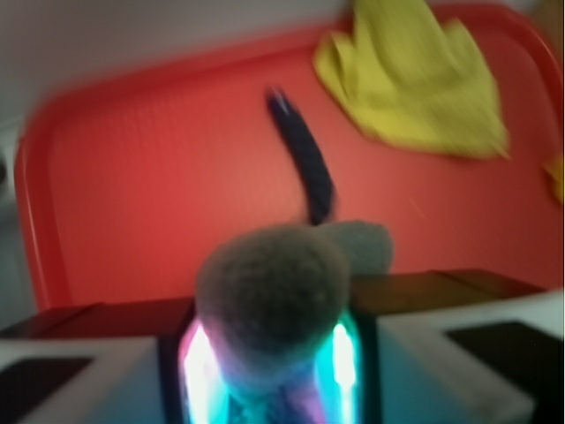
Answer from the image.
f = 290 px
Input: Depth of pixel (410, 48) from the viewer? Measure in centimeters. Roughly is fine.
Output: ~16 cm
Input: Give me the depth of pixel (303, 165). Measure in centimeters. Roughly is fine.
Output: ~18 cm
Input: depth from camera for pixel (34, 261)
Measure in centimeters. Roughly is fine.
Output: ~18 cm
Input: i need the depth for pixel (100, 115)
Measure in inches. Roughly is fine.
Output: ~8 in
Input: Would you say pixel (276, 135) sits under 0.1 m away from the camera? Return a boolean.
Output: False
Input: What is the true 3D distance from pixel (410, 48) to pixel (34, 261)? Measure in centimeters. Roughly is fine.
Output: ~27 cm
